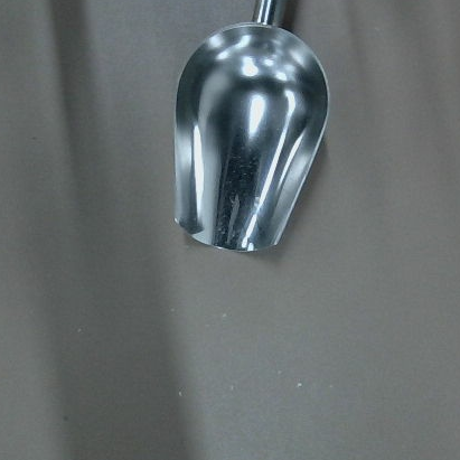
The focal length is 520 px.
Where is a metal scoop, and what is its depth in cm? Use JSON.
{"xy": [251, 110], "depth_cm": 32.8}
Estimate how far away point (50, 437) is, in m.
0.357
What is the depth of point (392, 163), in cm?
35.8
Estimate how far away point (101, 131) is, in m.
0.365
